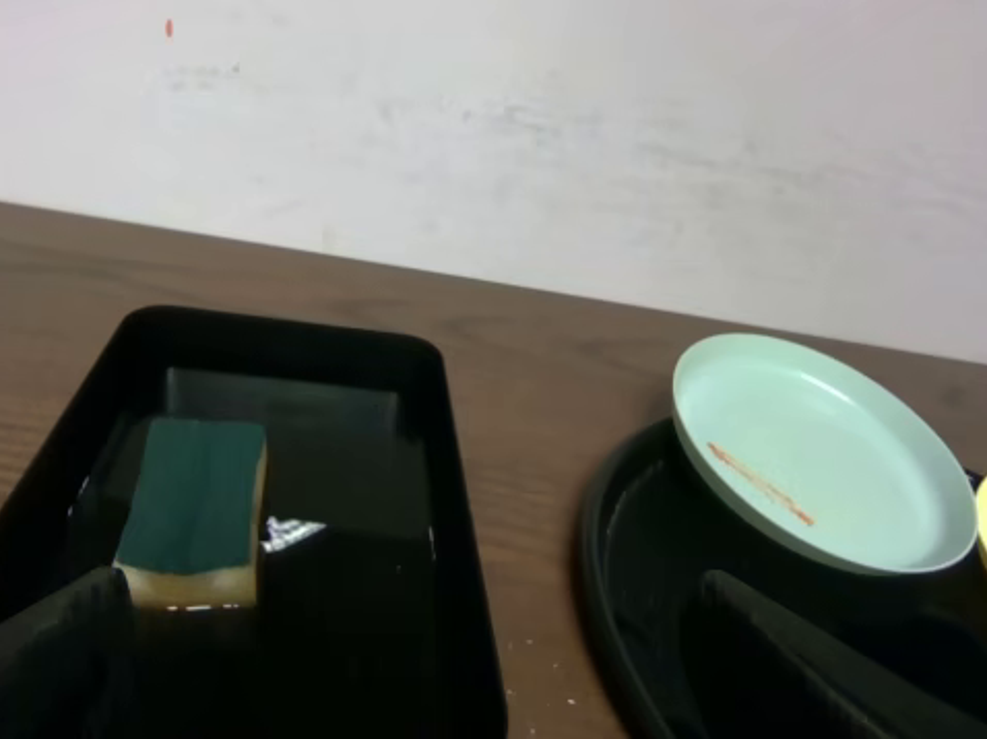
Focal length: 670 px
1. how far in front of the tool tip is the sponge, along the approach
13.6 centimeters.
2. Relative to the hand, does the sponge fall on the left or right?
Left.
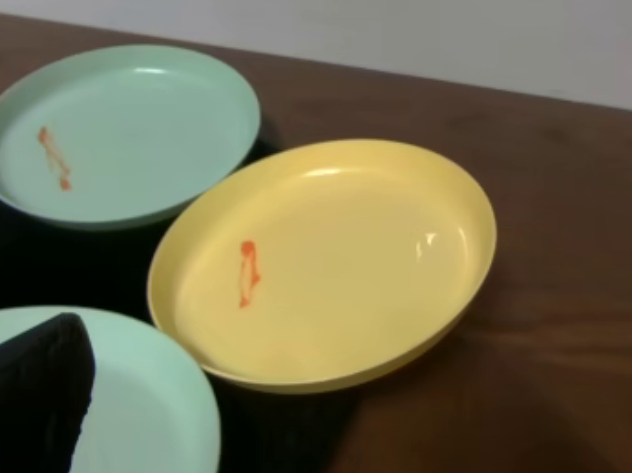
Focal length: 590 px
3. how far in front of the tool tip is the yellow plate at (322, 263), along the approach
19.9 centimeters.
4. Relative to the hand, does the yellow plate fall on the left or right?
Left.
